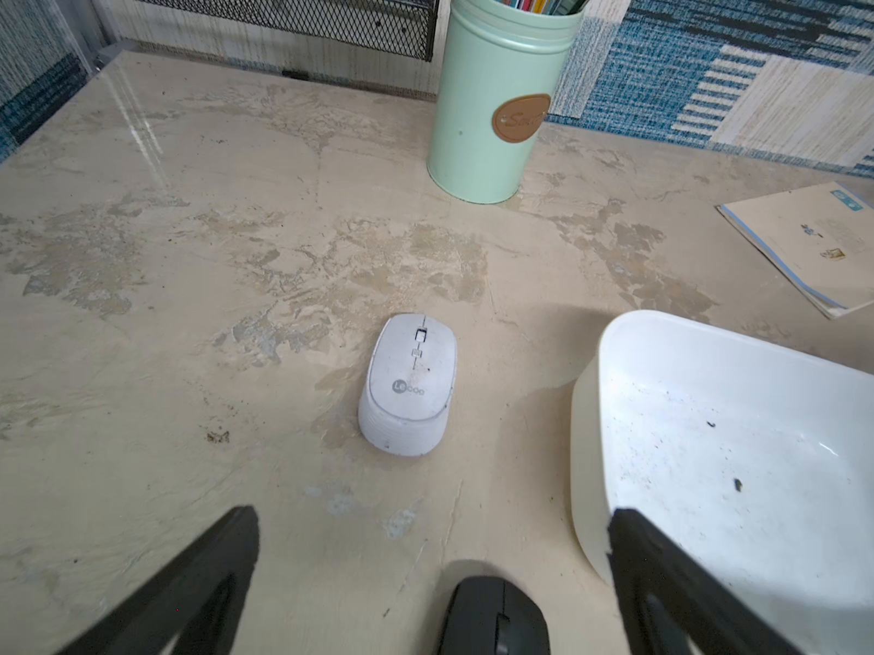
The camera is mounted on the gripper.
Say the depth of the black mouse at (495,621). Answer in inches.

7.0in

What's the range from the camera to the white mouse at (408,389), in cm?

22.4cm

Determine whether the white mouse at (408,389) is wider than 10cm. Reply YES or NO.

NO

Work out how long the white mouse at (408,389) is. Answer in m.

0.091m

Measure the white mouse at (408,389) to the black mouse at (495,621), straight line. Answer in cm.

11.7cm

